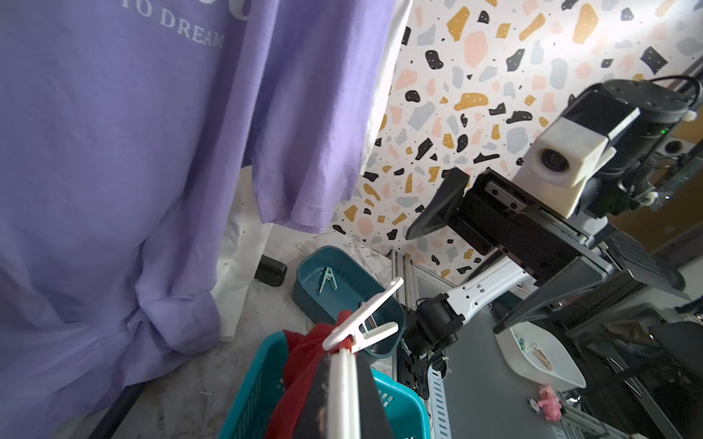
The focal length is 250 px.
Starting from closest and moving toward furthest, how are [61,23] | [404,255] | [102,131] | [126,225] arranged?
[61,23], [102,131], [126,225], [404,255]

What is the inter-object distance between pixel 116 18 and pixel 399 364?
594mm

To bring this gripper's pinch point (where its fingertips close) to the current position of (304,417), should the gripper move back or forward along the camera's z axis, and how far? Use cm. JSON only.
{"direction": "back", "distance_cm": 3.1}

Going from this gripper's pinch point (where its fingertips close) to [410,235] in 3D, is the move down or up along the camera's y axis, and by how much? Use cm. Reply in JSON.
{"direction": "up", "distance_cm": 4.5}

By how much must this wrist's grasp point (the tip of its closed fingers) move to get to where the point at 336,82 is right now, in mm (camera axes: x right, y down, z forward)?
(-8, -151, 85)

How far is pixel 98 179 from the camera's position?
20.3cm

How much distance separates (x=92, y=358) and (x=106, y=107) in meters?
0.292

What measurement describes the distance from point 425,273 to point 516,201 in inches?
24.94

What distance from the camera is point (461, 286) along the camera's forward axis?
1.663 feet

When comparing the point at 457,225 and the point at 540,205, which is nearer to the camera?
the point at 540,205

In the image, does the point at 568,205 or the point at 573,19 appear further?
the point at 573,19

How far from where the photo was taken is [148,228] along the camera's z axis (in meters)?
0.276

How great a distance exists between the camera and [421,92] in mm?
607

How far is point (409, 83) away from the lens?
600 millimetres

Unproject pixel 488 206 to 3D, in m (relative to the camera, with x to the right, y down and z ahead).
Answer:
(0.140, -0.020, 0.245)

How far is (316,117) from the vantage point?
200 mm

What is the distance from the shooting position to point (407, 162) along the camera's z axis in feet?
2.284

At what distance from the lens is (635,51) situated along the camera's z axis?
1.706 feet

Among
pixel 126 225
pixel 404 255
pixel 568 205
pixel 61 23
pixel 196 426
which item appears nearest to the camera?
pixel 61 23

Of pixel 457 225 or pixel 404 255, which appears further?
pixel 404 255

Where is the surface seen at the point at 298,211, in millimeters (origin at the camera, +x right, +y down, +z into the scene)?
(-44, -14, 222)

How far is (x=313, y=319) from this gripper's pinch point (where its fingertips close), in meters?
0.420

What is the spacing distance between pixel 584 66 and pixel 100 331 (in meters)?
0.980

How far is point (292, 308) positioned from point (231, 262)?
0.147 meters

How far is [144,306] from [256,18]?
32.7 cm

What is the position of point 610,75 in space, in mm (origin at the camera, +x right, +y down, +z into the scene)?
(582, -318, 546)

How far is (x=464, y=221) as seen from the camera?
0.878 ft
